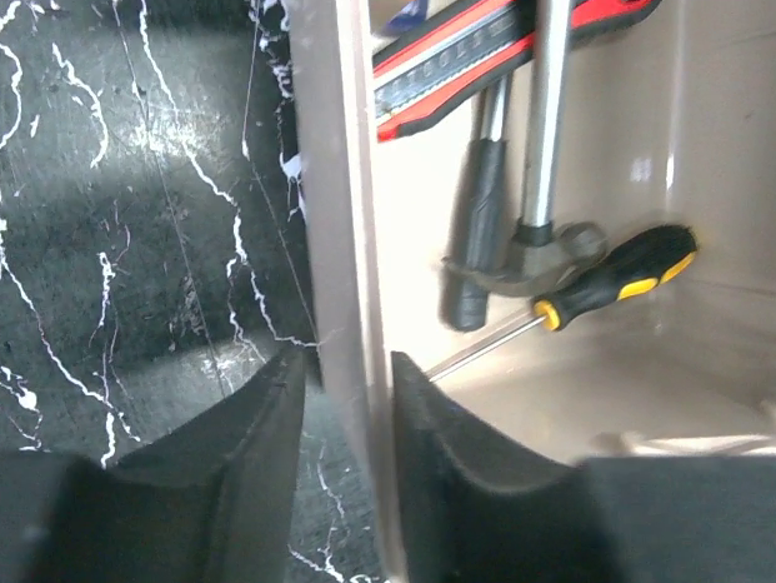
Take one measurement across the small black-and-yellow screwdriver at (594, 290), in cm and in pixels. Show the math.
True size ≈ 13.1 cm
Edge pixels: (453, 372), (692, 235)
Apparent size = √((692 − 453)² + (372 − 235)²) = 275 px
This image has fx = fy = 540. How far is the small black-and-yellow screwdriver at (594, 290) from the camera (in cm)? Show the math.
Distance = focal length × true size ÷ apparent size = 540 × 13.1 ÷ 275 = 25.7 cm
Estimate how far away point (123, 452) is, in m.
0.211
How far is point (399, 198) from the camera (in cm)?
22.5
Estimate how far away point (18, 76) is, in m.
0.176
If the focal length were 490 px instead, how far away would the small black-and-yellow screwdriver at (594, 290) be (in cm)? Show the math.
Distance = focal length × true size ÷ apparent size = 490 × 13.1 ÷ 275 = 23.3 cm
